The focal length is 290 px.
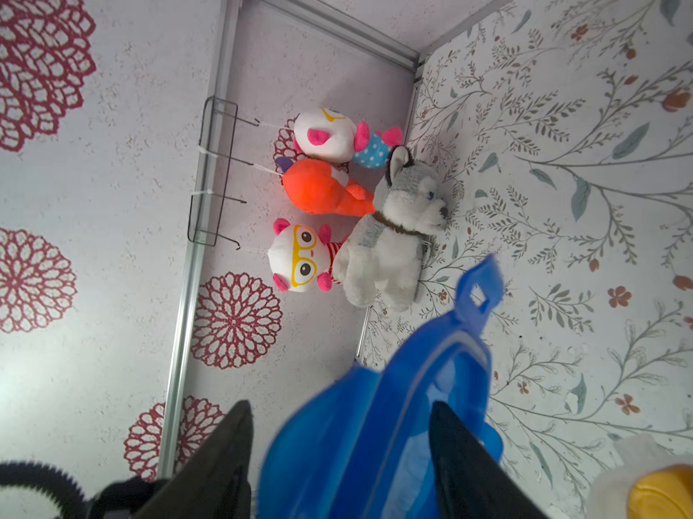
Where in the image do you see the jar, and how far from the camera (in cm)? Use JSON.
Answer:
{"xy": [669, 485], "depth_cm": 13.1}

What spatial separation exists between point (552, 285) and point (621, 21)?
0.782ft

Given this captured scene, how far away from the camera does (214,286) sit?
0.606m

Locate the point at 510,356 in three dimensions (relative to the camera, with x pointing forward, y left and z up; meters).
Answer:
(0.334, -0.184, -0.102)

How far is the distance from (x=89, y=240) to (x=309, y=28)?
55.4 centimetres

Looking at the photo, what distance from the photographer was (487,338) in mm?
364

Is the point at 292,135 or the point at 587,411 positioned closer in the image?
the point at 587,411

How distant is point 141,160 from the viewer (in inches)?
20.08

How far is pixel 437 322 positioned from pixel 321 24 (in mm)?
637

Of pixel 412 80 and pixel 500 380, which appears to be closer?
pixel 500 380

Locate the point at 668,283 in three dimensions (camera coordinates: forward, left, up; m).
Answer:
(0.225, -0.244, -0.017)

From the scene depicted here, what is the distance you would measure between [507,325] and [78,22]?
0.746 meters

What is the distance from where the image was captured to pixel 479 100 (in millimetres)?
424

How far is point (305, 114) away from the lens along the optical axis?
0.513 meters

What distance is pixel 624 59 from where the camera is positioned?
0.878 ft

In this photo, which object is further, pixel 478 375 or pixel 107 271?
pixel 107 271

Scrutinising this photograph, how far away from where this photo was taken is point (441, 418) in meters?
0.087

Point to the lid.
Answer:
(377, 427)

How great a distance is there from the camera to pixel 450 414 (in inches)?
3.44
